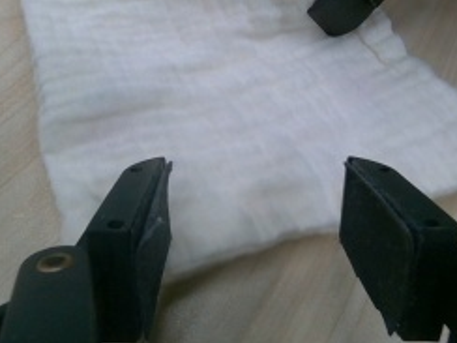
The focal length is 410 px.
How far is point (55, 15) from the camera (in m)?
0.16
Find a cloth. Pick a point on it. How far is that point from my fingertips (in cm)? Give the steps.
Where the fingertips would meet: pixel (252, 190), depth ≈ 11.4 cm
Cloth: pixel (233, 87), depth ≈ 15.0 cm
Forward = object depth - fingertip depth = 15.0 - 11.4 = 3.6 cm
Right of the fingertips ≈ -0.4 cm
Down from the fingertips ≈ -3.6 cm
Straight-line distance = sqrt(forward^2 + right^2 + down^2) = sqrt(3.6^2 + (-0.4)^2 + (-3.6)^2) = 5.1 cm
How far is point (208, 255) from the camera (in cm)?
12.1
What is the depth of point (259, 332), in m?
0.11
